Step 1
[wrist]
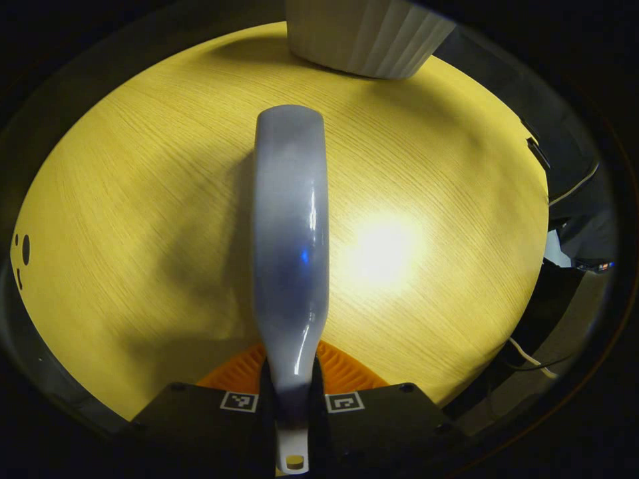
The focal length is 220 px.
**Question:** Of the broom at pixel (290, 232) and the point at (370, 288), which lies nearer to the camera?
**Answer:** The broom at pixel (290, 232).

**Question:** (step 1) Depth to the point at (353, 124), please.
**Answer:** Approximately 16.5 centimeters.

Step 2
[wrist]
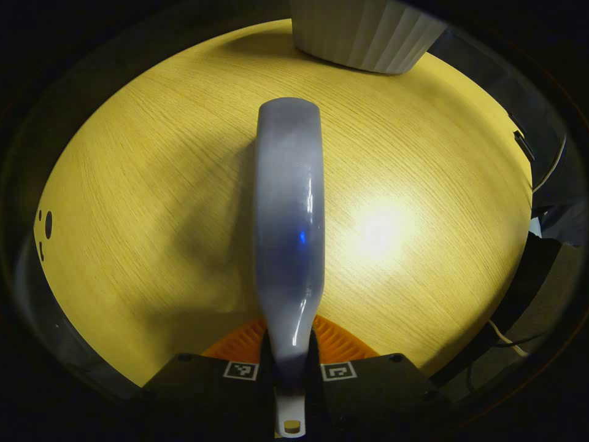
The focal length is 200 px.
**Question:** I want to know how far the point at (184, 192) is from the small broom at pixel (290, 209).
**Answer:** Approximately 10.9 centimeters.

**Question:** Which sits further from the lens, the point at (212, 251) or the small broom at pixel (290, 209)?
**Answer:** The point at (212, 251).

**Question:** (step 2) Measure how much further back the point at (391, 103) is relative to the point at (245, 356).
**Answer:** Approximately 8.5 centimeters.

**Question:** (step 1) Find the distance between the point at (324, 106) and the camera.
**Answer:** Approximately 16.1 centimeters.

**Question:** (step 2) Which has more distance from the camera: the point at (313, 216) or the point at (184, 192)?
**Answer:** The point at (184, 192).

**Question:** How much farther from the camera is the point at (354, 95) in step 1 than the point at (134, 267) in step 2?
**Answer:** 2.5 centimeters.

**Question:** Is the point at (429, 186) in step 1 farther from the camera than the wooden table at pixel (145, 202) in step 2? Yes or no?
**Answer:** Yes.

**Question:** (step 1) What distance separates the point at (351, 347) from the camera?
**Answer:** Approximately 15.8 centimeters.

